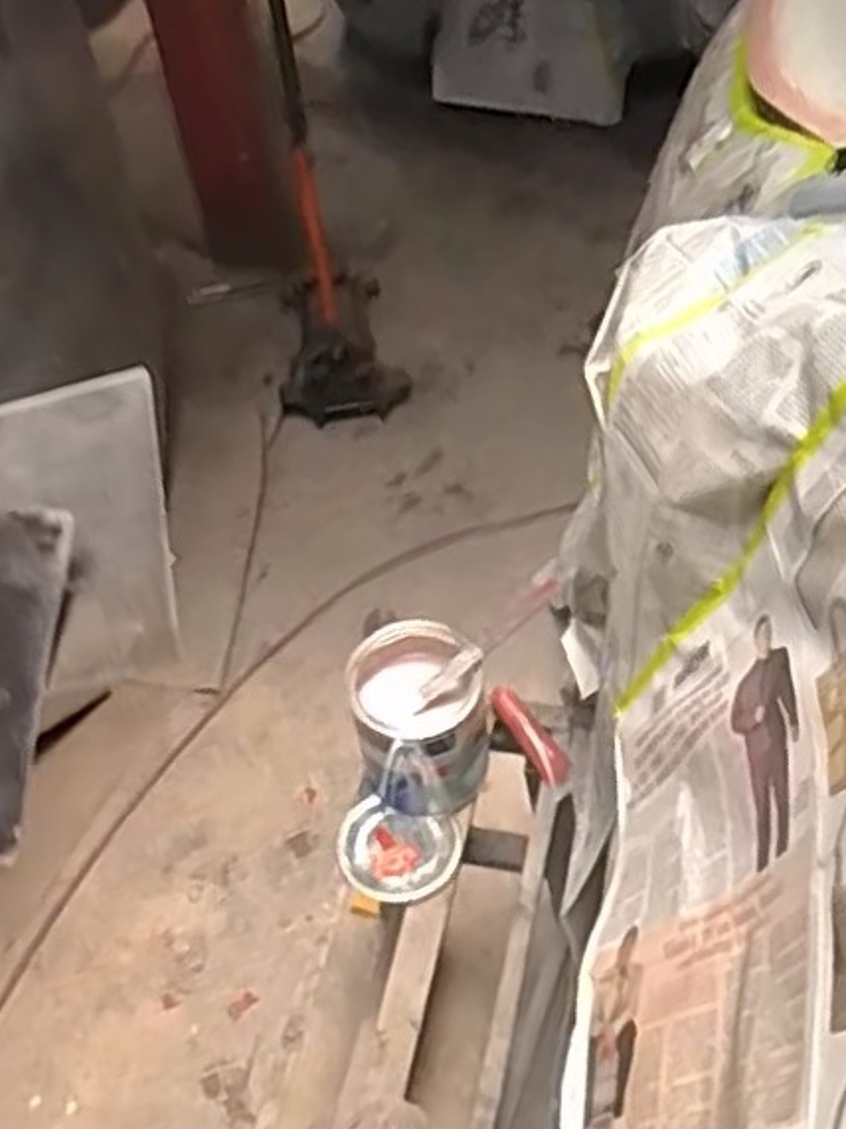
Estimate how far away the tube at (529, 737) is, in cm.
155.6
